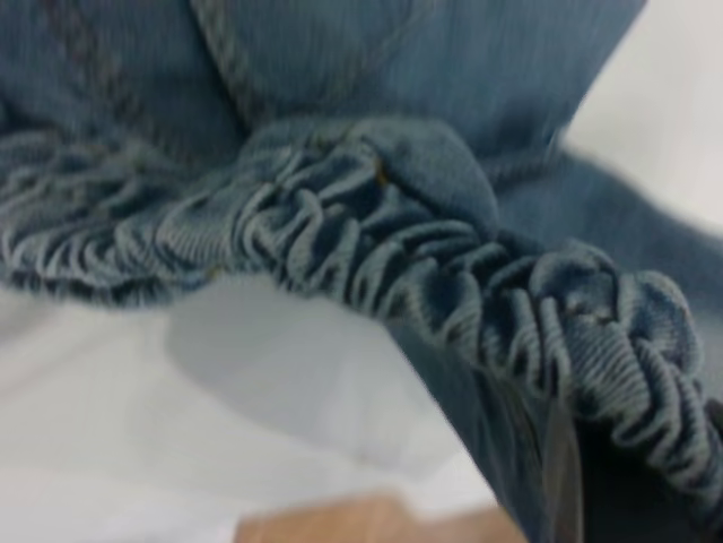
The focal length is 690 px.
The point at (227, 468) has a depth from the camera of 34 cm.
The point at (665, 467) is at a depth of 11 cm.
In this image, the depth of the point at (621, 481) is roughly 9 cm.
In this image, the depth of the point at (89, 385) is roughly 28 cm.
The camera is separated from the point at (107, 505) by 30 cm.
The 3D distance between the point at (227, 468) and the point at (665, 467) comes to 26 cm.
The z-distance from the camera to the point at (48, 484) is 28 cm.
